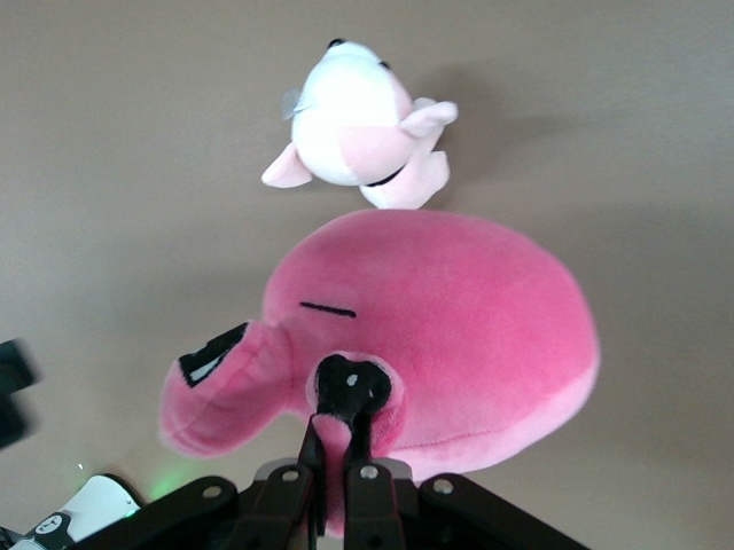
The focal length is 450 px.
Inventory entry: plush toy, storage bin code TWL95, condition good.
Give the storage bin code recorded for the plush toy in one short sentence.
The storage bin code is TWL95.

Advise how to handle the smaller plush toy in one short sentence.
Grip it gently around its soft body and avoid pulling on its ears or limbs.

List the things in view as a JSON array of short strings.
["large pink plush toy", "small white and pale pink plush toy", "black robot gripper", "white and black device with a green glow", "black object at the left edge", "plain beige surface"]

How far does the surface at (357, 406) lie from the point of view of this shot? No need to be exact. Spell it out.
one hundred fifty-two millimetres

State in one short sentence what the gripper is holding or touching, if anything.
The gripper's fingertips appear to be pinching part of the large pink plush toy.

